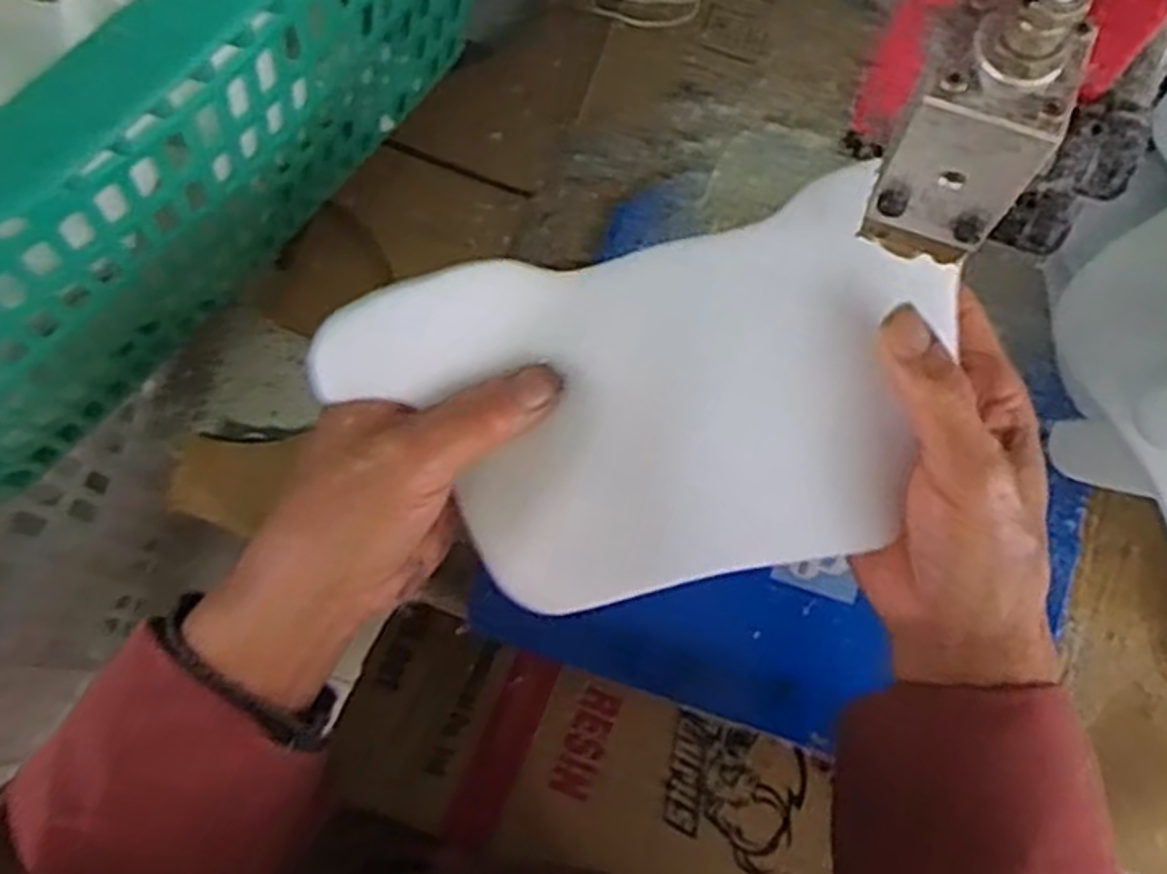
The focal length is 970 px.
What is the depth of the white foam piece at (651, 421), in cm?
34.5
